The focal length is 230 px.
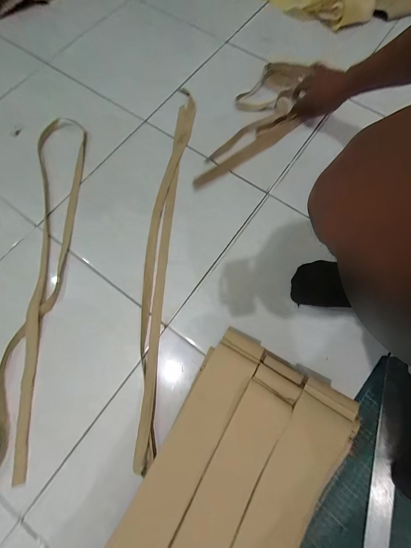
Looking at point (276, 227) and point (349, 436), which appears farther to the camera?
point (276, 227)

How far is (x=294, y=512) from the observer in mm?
314

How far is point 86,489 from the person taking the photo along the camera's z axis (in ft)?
1.289

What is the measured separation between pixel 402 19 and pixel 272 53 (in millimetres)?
418

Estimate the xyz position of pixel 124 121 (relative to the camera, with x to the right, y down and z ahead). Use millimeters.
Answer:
(-252, -474, 701)

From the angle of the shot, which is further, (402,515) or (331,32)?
(331,32)

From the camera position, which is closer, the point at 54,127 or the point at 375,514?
the point at 375,514

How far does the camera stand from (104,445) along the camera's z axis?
1.344 ft

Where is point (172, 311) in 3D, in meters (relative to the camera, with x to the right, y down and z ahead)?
(-0.071, 0.081, 0.480)

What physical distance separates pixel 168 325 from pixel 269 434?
0.850 ft

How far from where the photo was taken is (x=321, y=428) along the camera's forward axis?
32.1cm

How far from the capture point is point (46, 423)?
1.399 feet

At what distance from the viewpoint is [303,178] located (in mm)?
552

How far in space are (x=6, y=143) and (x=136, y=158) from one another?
1.370 feet

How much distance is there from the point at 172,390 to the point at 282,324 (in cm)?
25.8

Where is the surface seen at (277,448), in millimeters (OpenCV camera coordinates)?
(104, 253, 326)

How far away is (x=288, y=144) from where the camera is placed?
612 millimetres

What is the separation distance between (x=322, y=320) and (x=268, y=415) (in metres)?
0.239

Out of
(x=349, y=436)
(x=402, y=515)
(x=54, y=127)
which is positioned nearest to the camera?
(x=349, y=436)

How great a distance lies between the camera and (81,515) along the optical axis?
0.381 metres

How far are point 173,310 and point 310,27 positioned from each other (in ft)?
2.945

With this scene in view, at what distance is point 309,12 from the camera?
639mm

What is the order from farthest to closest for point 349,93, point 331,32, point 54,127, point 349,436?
1. point 331,32
2. point 54,127
3. point 349,93
4. point 349,436
